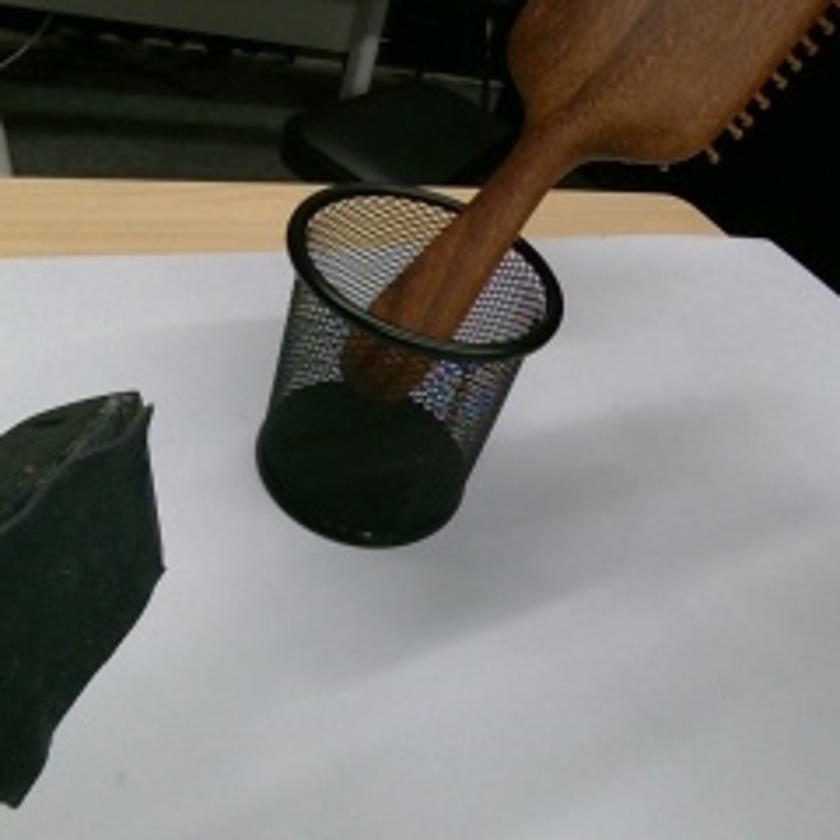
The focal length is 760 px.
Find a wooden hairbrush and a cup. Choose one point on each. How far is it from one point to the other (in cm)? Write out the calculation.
Wooden hairbrush: pixel (642, 75), depth ≈ 22.9 cm
Cup: pixel (365, 460), depth ≈ 24.9 cm
Offset across the image ≈ 14.6 cm
Depth offset = 24.9 - 22.9 = 2.0 cm
Total distance = sqrt(offset across the image^2 + depth offset^2) = sqrt(14.6^2 + 2.0^2) = 14.7 cm
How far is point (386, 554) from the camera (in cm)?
27.7
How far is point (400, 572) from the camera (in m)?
0.274
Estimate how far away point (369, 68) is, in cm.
170.0
